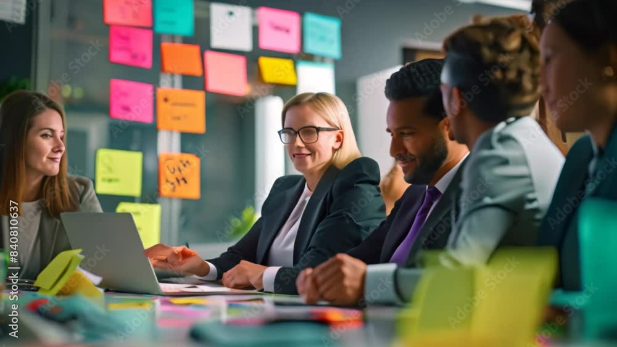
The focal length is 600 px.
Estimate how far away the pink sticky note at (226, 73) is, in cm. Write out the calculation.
Edges: (226, 52), (226, 94)
Real span ≈ 26.8 cm
Span in pixels = 94 − 52 = 42 px
Depth = focal length × real span / span in pixels = 600 × 26.8 / 42 = 382.9 cm
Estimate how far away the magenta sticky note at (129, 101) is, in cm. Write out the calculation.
Edges: (109, 101), (154, 101)
Real span ≈ 26.6 cm
Span in pixels = 154 − 109 = 45 px
Depth = focal length × real span / span in pixels = 600 × 26.6 / 45 = 354.7 cm
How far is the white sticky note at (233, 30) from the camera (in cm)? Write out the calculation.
Edges: (231, 4), (231, 50)
Real span ≈ 29.1 cm
Span in pixels = 50 − 4 = 46 px
Depth = focal length × real span / span in pixels = 600 × 29.1 / 46 = 379.6 cm
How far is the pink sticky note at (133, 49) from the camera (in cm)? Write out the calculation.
Edges: (108, 47), (152, 47)
Real span ≈ 26.2 cm
Span in pixels = 152 − 108 = 44 px
Depth = focal length × real span / span in pixels = 600 × 26.2 / 44 = 357.3 cm
